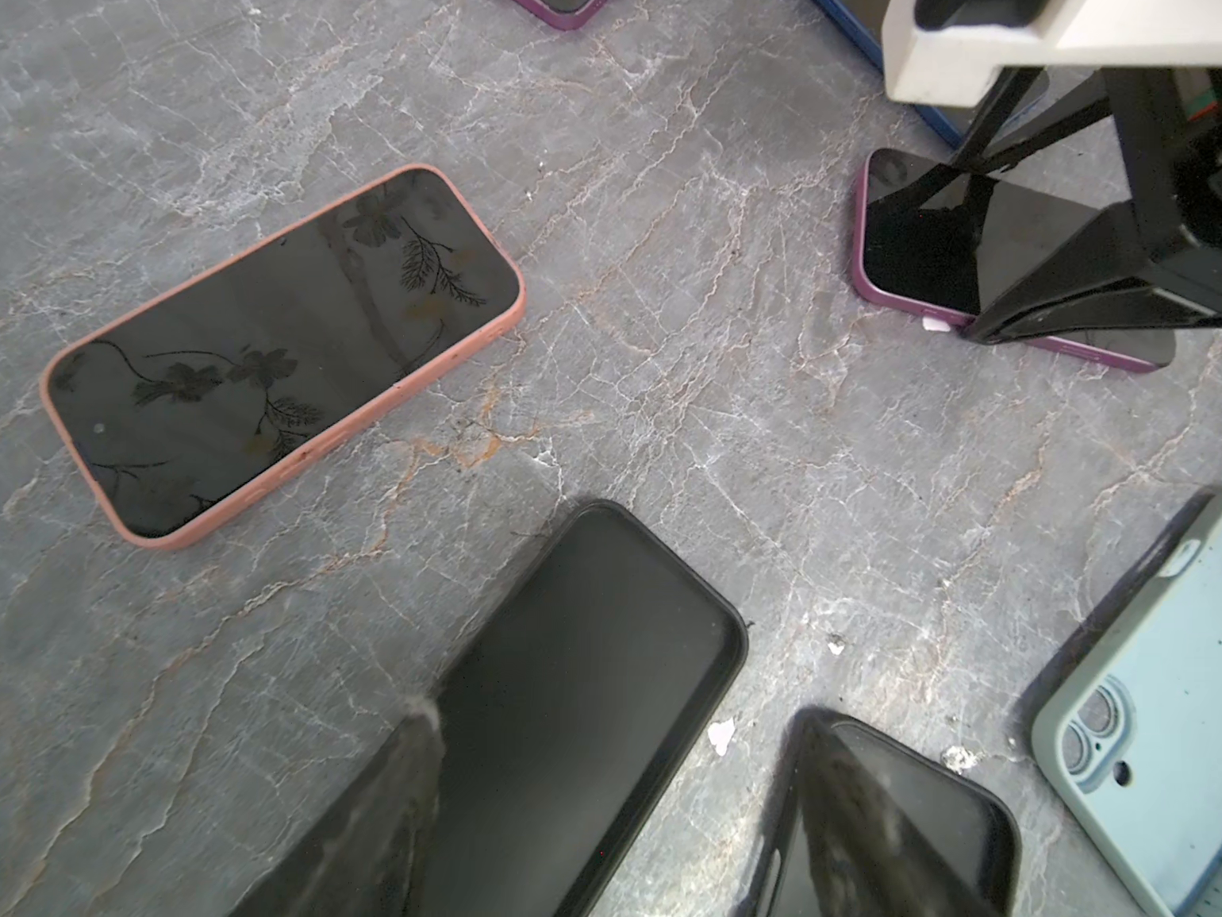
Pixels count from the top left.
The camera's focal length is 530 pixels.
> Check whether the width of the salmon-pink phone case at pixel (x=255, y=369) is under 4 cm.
No
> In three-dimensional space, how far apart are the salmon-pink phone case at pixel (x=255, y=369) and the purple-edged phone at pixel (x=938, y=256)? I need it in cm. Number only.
27
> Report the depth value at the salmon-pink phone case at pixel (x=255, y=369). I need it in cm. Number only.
18
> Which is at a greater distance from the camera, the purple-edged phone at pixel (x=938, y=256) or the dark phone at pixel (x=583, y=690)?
purple-edged phone
